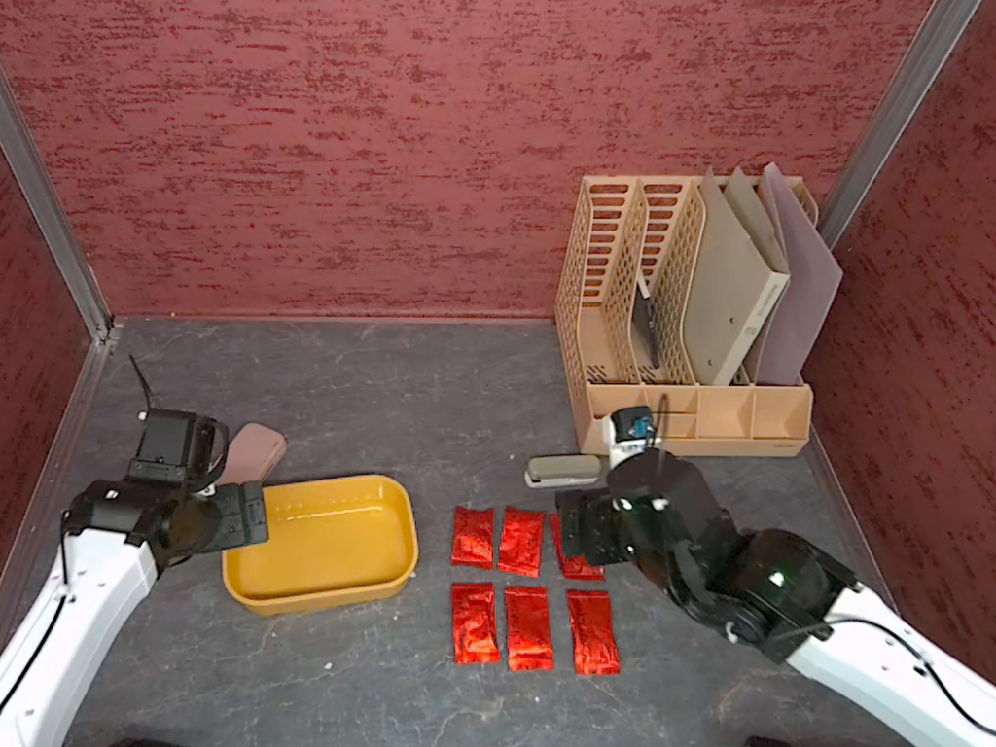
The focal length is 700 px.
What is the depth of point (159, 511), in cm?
55.2
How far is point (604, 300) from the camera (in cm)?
122.7
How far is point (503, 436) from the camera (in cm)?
108.3
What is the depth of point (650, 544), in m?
0.556
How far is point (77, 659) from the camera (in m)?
0.465
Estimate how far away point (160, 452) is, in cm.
62.3
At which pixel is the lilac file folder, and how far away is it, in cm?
(790, 345), 102.8 cm
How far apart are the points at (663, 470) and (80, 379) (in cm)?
103.0
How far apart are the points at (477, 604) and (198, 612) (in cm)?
35.8
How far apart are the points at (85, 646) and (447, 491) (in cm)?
62.0
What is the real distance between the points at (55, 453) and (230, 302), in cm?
37.4
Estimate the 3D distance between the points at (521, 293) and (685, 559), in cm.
76.8
